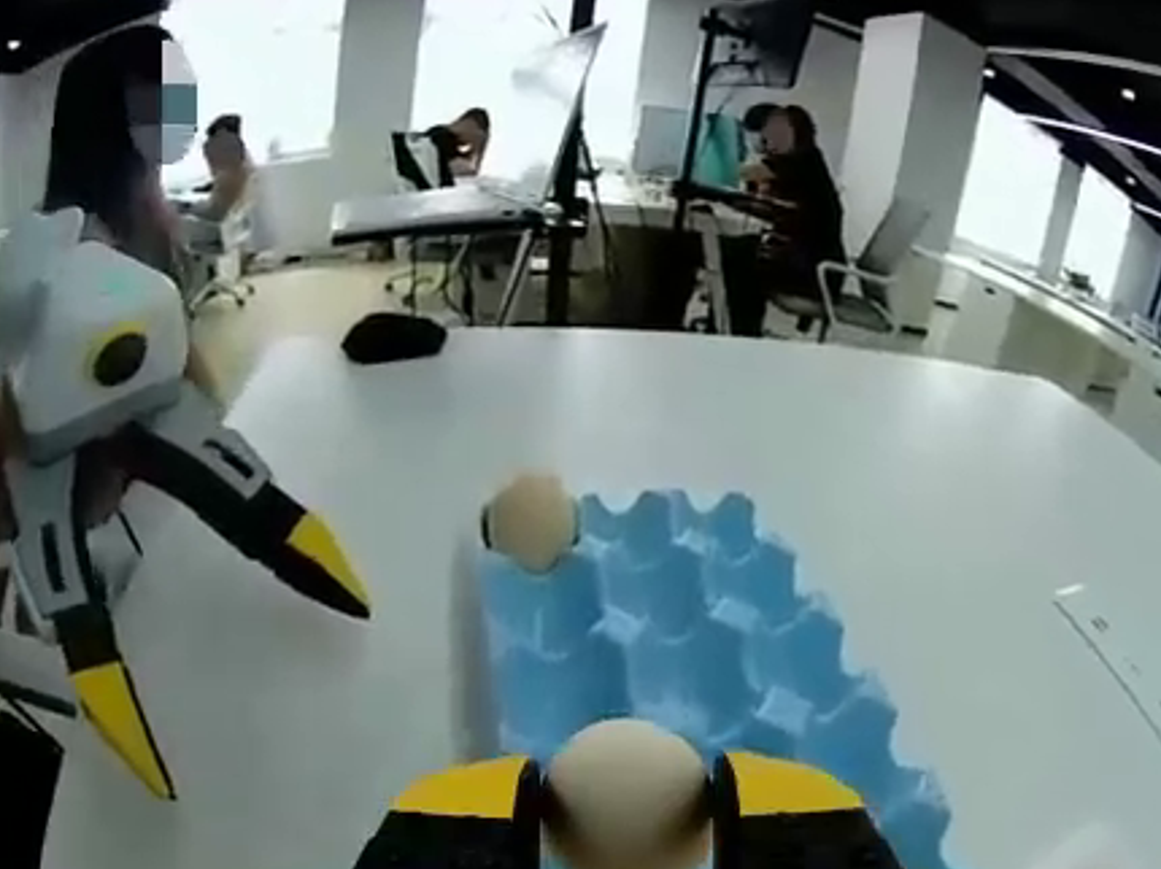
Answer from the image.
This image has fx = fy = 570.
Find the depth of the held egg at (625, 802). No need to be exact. about 4 inches
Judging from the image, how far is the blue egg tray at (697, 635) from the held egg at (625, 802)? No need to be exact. about 5 inches
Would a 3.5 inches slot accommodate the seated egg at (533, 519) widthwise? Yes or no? yes
